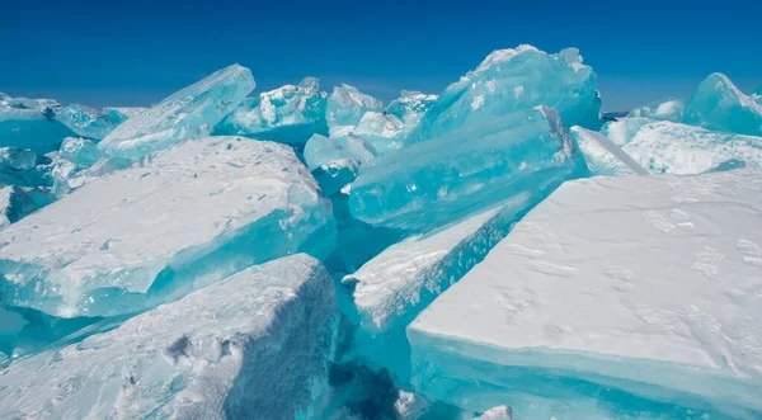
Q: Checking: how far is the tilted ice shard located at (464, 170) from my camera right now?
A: The distance from the camera to the tilted ice shard located at (464, 170) comes out to 3.85 meters.
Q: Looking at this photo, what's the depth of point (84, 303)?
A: The z-distance from the camera to point (84, 303) is 3.20 meters.
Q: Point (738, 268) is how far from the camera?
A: By my estimate, point (738, 268) is 2.90 meters from the camera.
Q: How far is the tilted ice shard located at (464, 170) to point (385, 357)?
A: Measured point to point, the tilted ice shard located at (464, 170) and point (385, 357) are 1.36 meters apart.
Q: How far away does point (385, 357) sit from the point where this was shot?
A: The distance from the camera to point (385, 357) comes out to 3.02 meters.
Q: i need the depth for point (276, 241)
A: Point (276, 241) has a depth from the camera of 3.52 meters.
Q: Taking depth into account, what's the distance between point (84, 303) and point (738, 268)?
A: The estimated distance from point (738, 268) to point (84, 303) is 3.22 meters.
